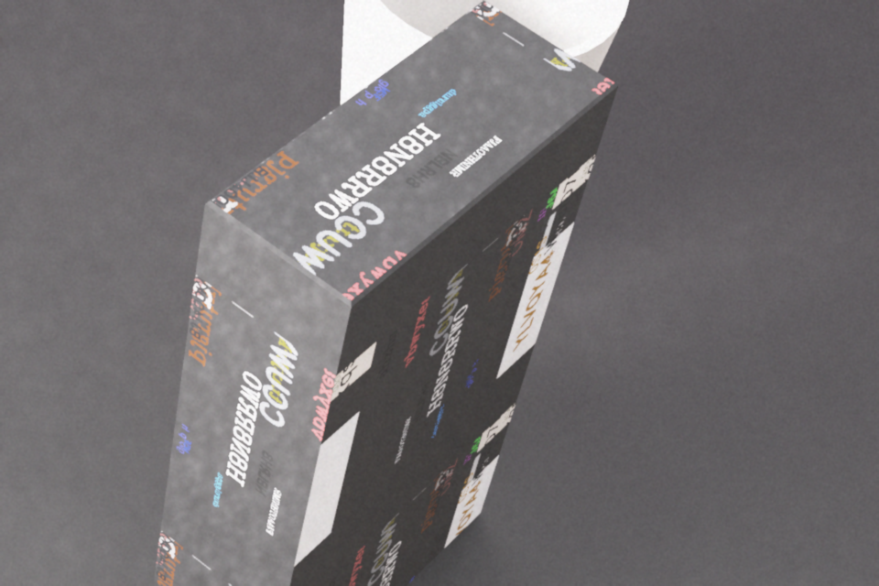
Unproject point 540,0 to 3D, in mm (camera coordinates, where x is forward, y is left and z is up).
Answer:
(620, -30, 87)

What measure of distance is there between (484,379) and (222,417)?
3.18 inches

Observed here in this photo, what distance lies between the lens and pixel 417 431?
494 millimetres

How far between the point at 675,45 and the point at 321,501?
1.076 ft

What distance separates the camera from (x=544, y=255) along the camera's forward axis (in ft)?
1.629

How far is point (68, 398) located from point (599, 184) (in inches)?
7.73

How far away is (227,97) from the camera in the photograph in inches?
26.90

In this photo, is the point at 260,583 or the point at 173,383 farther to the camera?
the point at 173,383

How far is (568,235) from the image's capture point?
19.81 inches

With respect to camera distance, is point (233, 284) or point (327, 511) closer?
point (233, 284)

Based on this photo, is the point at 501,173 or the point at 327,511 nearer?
the point at 501,173

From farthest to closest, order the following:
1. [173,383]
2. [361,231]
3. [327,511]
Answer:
[173,383], [327,511], [361,231]

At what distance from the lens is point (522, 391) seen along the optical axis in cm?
62.1

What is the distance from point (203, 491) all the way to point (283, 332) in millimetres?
69

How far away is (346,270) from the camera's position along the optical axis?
415 millimetres

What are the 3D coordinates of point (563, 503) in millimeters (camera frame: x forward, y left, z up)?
(595, -35, -60)

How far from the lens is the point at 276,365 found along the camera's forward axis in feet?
1.431

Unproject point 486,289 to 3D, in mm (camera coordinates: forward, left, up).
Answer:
(475, -11, 1)

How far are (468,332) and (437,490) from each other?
2.72 inches

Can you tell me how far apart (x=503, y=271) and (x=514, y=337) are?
0.135 ft

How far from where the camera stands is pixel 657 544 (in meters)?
0.591

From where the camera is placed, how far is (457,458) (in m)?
0.535

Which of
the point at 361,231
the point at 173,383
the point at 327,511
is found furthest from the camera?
the point at 173,383
